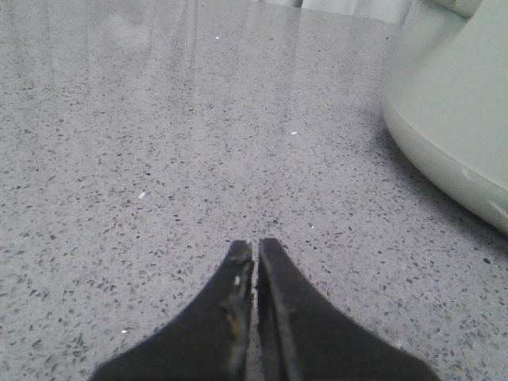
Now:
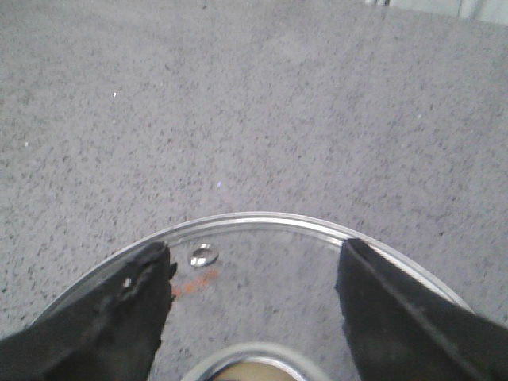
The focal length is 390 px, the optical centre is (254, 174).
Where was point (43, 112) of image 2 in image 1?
out of view
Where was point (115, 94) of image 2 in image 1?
out of view
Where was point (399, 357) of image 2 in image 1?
on the gripper
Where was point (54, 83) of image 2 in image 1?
out of view
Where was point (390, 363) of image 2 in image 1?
on the gripper
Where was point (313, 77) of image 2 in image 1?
[142, 12]
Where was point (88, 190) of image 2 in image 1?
out of view
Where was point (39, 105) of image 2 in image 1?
out of view
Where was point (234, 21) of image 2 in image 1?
out of view
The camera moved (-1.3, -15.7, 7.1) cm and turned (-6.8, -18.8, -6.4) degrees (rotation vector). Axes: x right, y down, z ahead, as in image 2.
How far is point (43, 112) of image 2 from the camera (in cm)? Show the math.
Match in image 1: out of view, so can't triangulate
Estimated depth ≈ 34.2 cm
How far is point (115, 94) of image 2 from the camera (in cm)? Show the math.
Match in image 1: out of view, so can't triangulate
Estimated depth ≈ 36.3 cm
